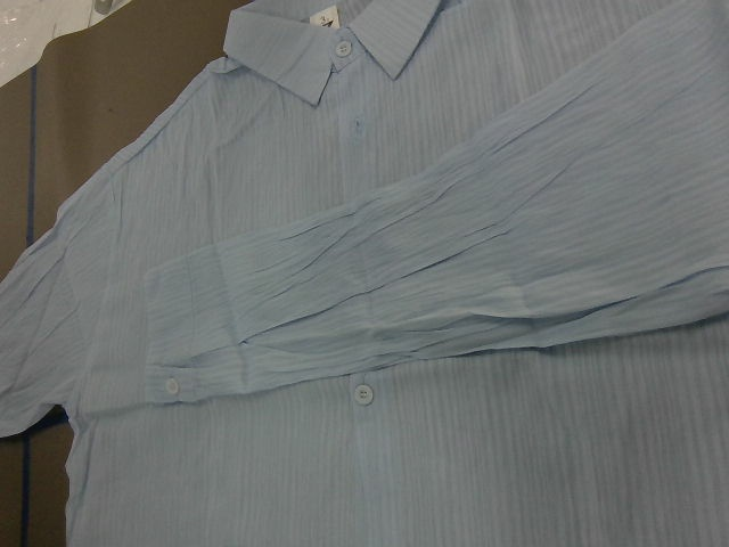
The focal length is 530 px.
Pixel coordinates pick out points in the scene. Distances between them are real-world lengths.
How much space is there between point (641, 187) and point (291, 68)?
0.910 ft

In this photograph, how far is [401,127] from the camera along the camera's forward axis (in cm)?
36.9

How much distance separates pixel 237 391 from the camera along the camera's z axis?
15.01 inches

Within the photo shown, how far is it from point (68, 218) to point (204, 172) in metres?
0.17

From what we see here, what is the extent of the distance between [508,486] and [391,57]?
29.6 cm

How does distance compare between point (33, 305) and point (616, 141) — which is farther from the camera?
point (33, 305)

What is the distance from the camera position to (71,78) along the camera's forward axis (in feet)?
1.84

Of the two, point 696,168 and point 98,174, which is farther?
point 98,174

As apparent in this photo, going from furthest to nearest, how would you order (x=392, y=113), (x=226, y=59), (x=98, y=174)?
(x=98, y=174) → (x=226, y=59) → (x=392, y=113)

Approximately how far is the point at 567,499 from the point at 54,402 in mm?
427

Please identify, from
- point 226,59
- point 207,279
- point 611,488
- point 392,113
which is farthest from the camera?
point 226,59

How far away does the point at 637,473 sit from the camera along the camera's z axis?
266 millimetres

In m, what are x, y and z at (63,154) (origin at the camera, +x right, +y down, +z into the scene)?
(-0.311, -0.121, 0.540)

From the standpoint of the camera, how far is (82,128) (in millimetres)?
534

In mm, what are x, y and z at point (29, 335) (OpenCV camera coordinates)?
(-323, 61, 504)

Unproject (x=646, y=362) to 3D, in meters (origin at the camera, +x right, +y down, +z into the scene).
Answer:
(0.146, 0.048, 0.274)

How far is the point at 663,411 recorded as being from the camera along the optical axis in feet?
0.87

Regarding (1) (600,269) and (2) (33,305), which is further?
(2) (33,305)

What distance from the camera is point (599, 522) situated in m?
0.27

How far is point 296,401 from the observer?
14.23 inches

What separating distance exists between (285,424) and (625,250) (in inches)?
9.51

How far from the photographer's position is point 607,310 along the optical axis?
0.933ft

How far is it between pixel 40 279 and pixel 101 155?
13.5 centimetres
